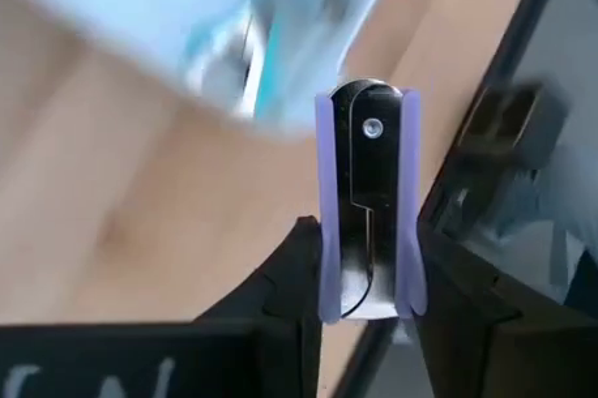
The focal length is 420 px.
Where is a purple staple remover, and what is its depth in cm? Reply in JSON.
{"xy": [368, 112], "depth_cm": 8.7}
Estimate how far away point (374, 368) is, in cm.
23.9
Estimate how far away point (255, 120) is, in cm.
20.4
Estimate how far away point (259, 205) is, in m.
0.21
